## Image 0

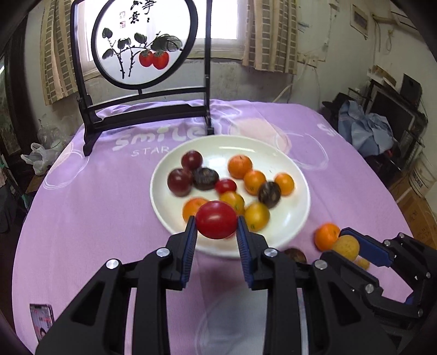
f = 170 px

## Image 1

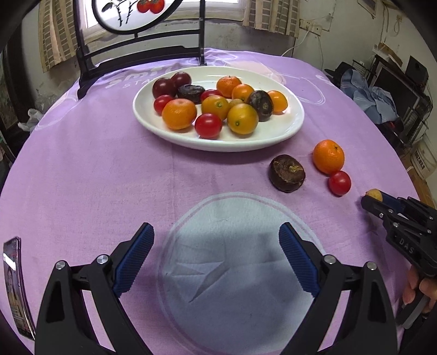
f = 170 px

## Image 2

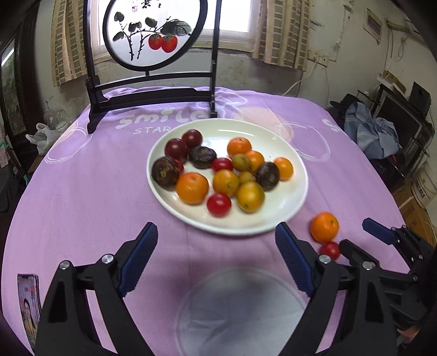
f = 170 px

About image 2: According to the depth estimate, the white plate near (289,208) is 210 mm from the camera.
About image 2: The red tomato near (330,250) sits 172 mm from the camera.
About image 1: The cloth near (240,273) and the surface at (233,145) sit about 113 mm from each other.
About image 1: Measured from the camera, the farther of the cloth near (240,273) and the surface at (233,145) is the surface at (233,145).
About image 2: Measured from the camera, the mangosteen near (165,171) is 212 mm away.
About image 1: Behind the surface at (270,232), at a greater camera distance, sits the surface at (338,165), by 22 mm.
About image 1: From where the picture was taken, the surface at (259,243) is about 138 mm away.
